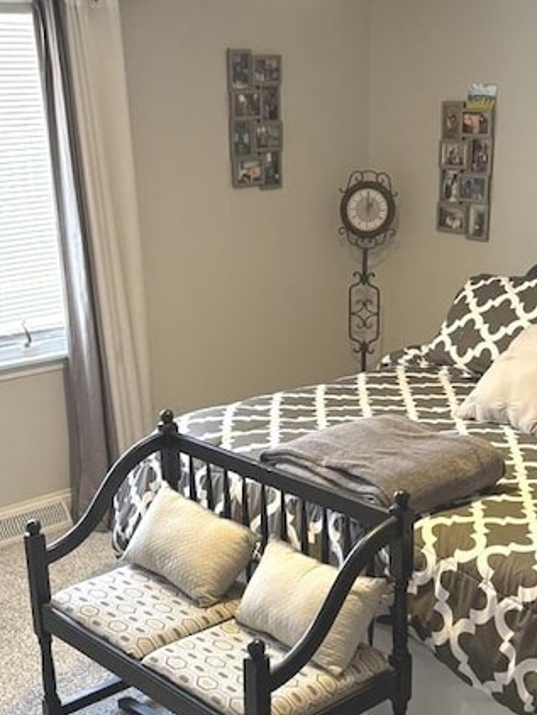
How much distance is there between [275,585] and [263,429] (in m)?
0.86

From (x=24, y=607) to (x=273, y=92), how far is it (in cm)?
263

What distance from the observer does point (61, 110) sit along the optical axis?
4254 mm

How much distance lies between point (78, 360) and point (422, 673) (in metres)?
2.25

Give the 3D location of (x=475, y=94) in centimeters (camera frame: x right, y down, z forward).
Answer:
(94, -118, 490)

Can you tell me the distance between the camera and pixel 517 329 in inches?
158

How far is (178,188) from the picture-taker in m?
4.79

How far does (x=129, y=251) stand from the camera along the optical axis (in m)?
4.53

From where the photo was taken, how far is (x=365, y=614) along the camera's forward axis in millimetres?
2538

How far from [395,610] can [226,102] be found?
9.71 ft

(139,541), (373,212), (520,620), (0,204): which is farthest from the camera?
(373,212)

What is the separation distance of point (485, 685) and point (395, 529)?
0.45 meters

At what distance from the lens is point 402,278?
5.40 metres

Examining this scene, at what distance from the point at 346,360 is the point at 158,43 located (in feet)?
6.22

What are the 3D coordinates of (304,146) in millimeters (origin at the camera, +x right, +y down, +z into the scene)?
(173, -1008, 5211)

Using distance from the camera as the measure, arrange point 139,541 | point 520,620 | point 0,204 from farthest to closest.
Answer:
1. point 0,204
2. point 139,541
3. point 520,620

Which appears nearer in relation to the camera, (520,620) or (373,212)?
(520,620)

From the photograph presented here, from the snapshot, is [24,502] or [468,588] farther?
[24,502]

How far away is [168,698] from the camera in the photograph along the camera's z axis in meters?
2.54

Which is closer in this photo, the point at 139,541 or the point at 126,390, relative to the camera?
the point at 139,541

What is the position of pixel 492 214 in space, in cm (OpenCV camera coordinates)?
(103, -65, 492)

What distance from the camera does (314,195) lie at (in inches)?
209

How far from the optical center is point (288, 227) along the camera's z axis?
5.22 m
